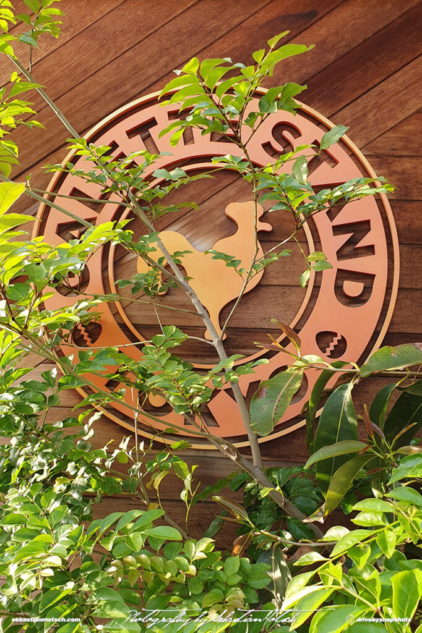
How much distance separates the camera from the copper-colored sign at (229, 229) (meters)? 1.60 m
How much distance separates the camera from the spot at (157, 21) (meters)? 1.66 m
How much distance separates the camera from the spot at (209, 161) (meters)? 1.60 m
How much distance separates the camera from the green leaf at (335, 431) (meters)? 1.03 m
